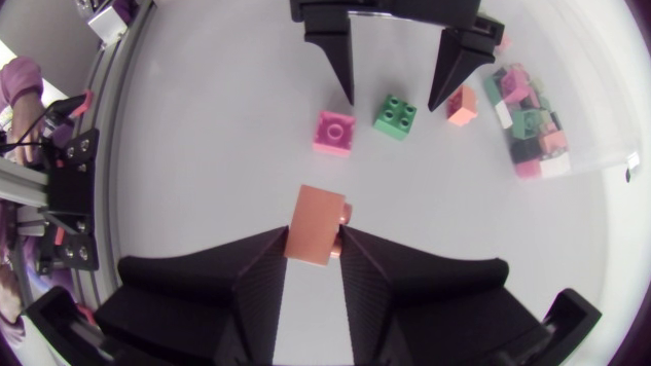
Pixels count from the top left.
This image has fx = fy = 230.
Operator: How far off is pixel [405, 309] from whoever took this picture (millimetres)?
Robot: About 45 millimetres from the camera.
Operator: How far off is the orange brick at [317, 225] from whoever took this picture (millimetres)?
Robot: About 94 millimetres from the camera.
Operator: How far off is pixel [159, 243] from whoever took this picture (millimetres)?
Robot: About 188 millimetres from the camera.
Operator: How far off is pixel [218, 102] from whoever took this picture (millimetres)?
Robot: About 217 millimetres from the camera.
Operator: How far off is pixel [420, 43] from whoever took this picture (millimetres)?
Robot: About 244 millimetres from the camera.
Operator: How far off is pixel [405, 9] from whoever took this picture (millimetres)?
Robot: About 76 millimetres from the camera.
